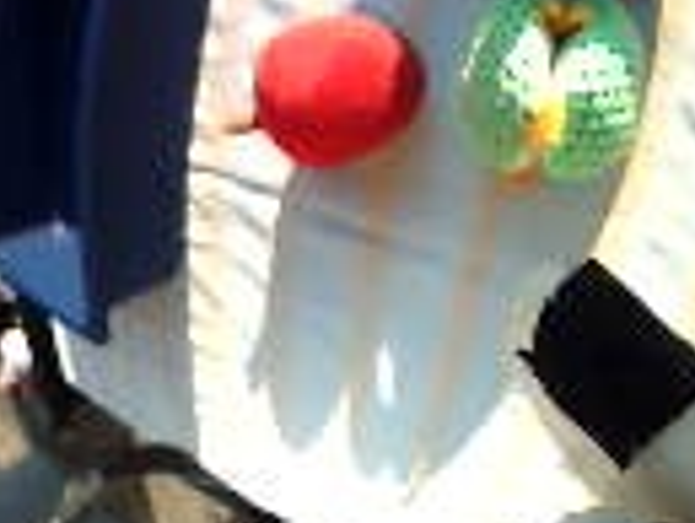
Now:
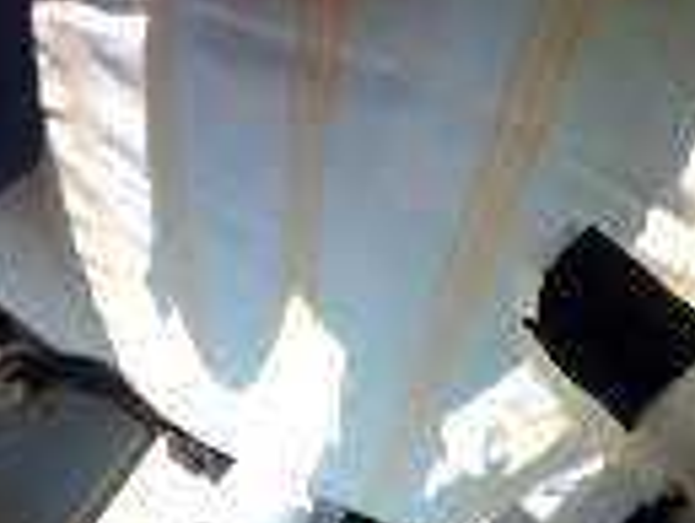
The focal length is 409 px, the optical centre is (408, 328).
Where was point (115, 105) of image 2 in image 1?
[248, 246]
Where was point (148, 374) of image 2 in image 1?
[221, 447]
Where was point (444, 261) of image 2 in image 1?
[444, 344]
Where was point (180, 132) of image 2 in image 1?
[294, 271]
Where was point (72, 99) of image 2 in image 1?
[213, 238]
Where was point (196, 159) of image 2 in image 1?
[301, 286]
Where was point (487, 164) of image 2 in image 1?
[463, 289]
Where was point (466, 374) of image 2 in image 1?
[462, 419]
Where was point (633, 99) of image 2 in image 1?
[529, 250]
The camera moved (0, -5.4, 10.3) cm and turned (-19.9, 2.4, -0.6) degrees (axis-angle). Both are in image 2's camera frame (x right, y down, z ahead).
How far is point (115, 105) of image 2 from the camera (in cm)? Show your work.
Match in image 1: (248, 246)
Lens distortion: too large to triangulate
Estimated depth ≈ 13.7 cm
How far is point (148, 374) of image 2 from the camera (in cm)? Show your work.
Match in image 1: (221, 447)
Lens distortion: too large to triangulate
Estimated depth ≈ 28.7 cm
